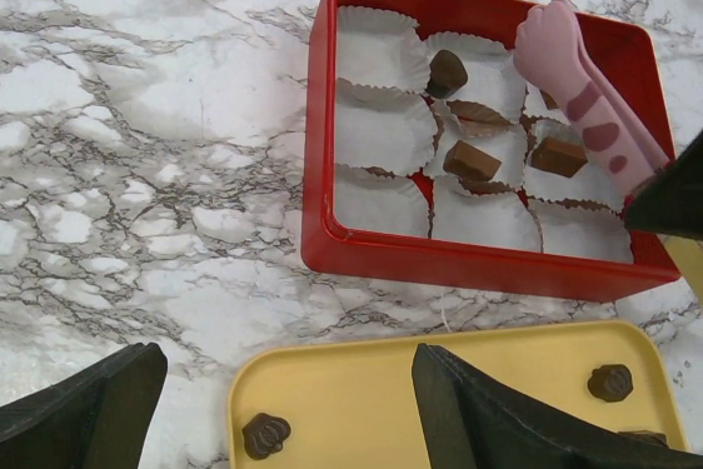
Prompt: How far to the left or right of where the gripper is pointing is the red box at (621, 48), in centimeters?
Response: 25.1 centimetres to the right.

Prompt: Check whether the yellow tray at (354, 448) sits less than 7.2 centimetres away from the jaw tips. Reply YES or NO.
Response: NO.

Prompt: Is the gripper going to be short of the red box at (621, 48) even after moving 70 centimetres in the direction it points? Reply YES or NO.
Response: NO.

